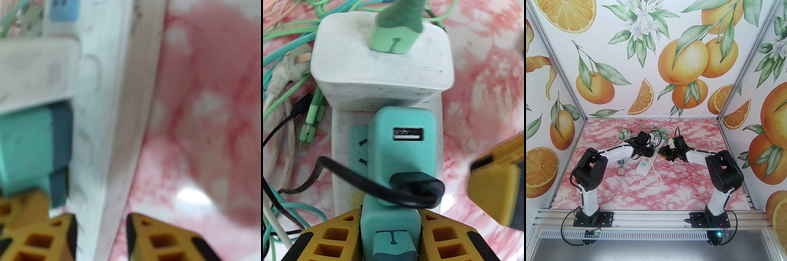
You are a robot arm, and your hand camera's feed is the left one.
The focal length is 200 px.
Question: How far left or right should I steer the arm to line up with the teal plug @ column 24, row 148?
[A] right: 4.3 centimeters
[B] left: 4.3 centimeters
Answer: B

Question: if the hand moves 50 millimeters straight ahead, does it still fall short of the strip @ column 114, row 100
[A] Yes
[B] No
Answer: B

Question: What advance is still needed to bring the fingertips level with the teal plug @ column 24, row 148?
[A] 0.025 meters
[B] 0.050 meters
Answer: A

